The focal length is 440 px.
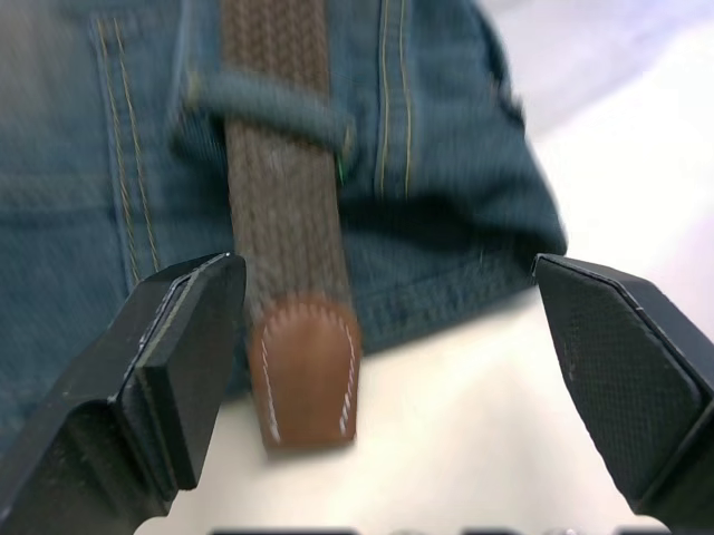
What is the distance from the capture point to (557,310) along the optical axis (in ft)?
0.305

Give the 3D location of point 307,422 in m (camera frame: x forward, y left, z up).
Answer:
(0.120, 0.014, -0.043)

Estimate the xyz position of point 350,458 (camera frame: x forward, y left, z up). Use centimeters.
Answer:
(13.4, 0.2, -5.9)

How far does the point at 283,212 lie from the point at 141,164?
5.5 cm

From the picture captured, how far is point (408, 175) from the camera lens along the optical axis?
137 mm

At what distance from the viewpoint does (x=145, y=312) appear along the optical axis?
66mm

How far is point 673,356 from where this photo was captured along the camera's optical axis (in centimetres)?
6.1

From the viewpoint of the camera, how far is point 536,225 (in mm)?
142

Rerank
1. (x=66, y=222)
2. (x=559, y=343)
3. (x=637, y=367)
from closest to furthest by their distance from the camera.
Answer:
1. (x=637, y=367)
2. (x=559, y=343)
3. (x=66, y=222)

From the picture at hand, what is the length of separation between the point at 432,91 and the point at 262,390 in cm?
11.5

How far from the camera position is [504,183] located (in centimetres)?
14.2

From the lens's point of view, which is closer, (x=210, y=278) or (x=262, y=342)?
(x=210, y=278)

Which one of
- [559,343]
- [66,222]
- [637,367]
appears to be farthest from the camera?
[66,222]

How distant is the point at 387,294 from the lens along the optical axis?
144 millimetres

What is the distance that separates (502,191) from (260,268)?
81mm

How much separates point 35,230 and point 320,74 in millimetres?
100

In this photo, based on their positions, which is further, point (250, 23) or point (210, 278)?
point (250, 23)

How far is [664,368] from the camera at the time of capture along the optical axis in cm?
6.1

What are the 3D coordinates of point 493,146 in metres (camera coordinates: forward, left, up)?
(0.145, -0.045, 0.040)

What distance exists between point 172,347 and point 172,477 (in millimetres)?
22

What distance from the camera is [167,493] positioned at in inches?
2.60

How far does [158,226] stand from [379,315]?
76mm

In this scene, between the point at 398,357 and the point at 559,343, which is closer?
the point at 559,343
